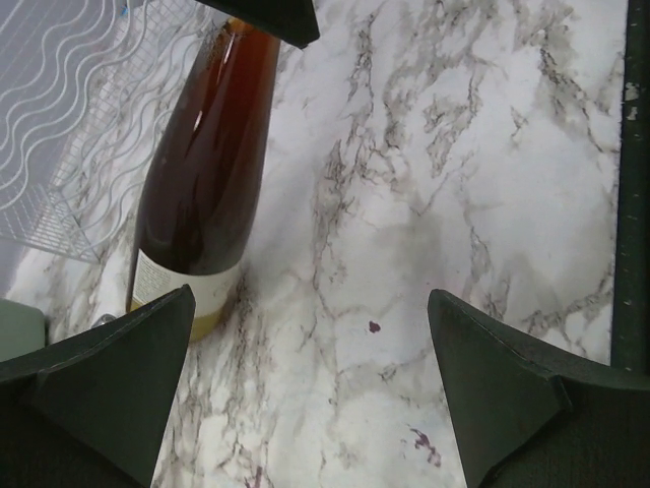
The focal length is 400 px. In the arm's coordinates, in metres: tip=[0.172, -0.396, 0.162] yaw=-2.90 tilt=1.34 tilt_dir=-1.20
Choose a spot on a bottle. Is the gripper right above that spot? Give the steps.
Bottle: pixel (199, 197)
Going straight down, the gripper lands at: (421, 356)
Gap right in the picture ≈ -0.087 m
Gap up in the picture ≈ 0.078 m
Picture right, in the arm's axes = (cos(yaw), sin(yaw)) = (cos(-2.90), sin(-2.90)) = (-0.971, -0.239)
Picture up, in the arm's axes = (-sin(yaw), cos(yaw)) = (0.239, -0.971)
Move = gap right × picture right + gap up × picture up = -0.087 × (-0.971, -0.239) + 0.078 × (0.239, -0.971) = (0.103, -0.055) m
New position = tip + move = (0.172, -0.396) + (0.103, -0.055) = (0.275, -0.451) m
Distance to move = √(0.103² + (-0.055)²) = 0.117 m
Lined up (within 0.02 m)? 0.117 ≥ 0.02, so no
